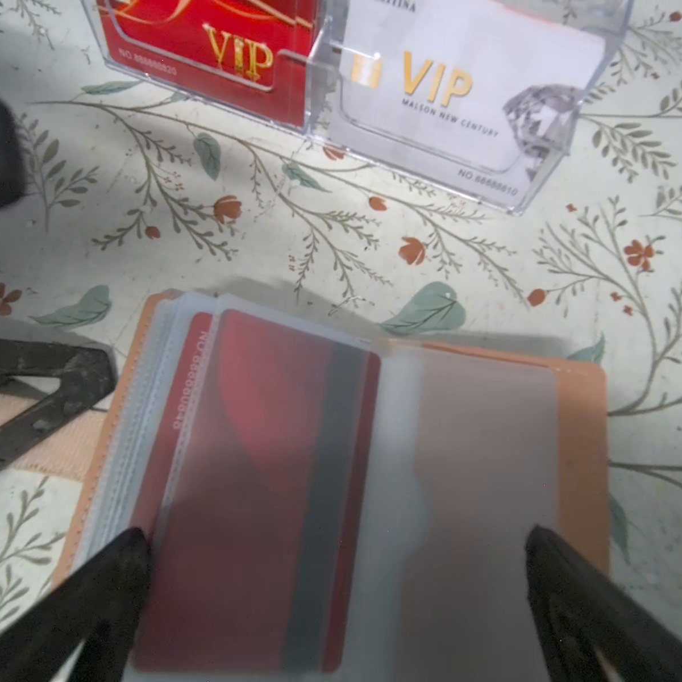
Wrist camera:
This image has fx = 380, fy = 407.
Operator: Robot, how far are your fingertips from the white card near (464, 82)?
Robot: 5.9 in
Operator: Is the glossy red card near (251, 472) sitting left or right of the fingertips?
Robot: Left
